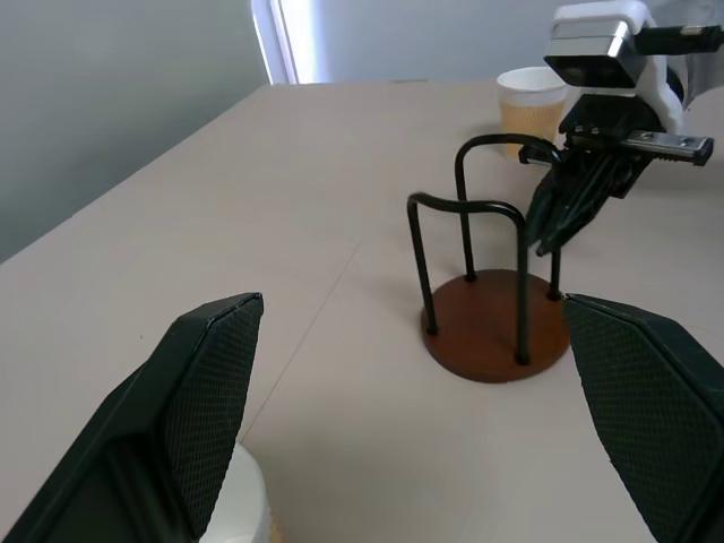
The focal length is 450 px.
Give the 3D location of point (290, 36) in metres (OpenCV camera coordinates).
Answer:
(-0.157, -0.519, 0.966)

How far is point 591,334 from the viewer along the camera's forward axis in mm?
90

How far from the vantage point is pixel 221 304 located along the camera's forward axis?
0.090 meters

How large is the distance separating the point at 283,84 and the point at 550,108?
2.070ft

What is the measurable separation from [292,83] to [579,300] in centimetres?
102.9

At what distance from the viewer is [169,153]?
73.2 cm

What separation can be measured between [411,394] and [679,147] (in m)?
0.210

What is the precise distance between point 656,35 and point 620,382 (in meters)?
0.210

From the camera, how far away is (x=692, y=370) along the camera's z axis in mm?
65

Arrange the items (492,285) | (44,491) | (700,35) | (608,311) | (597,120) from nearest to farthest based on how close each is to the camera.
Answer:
(44,491)
(608,311)
(700,35)
(597,120)
(492,285)

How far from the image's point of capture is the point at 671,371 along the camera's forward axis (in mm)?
66

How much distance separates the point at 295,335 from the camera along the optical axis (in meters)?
0.347

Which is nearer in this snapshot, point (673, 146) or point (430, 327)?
point (673, 146)

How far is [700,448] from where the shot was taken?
6.1cm

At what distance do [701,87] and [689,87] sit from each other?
15 millimetres

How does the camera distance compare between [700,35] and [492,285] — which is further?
[492,285]

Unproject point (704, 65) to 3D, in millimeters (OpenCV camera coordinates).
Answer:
(210, -128, 269)

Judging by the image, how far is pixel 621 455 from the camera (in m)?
0.079

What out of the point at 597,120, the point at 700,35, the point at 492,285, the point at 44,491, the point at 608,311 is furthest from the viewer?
the point at 492,285

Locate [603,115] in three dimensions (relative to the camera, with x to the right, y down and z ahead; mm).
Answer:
(144, -94, 263)

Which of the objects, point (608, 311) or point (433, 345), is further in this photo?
point (433, 345)

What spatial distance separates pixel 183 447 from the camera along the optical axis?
0.063 meters
